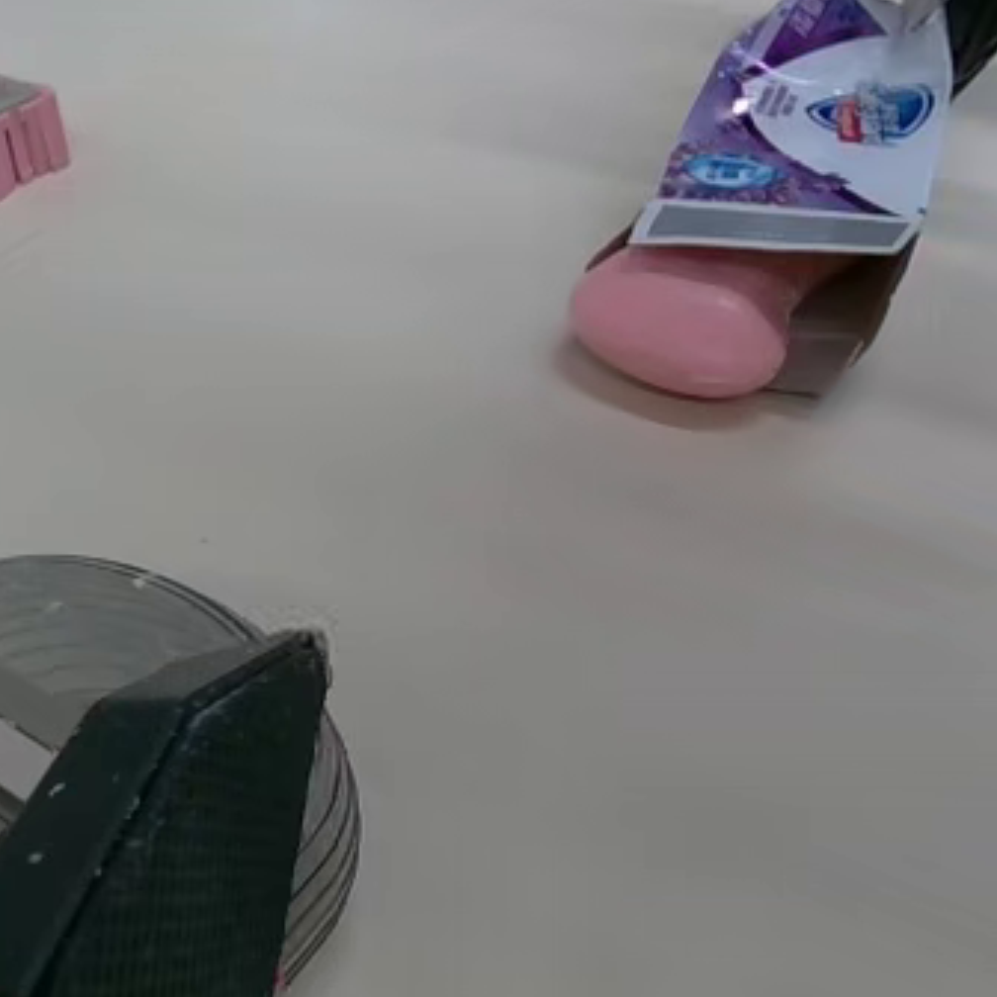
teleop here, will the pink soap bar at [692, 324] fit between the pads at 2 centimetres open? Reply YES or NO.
NO
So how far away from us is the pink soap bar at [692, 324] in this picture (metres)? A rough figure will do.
Maybe 0.24 metres.
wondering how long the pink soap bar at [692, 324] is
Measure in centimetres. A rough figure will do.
I'd guess 5 centimetres.
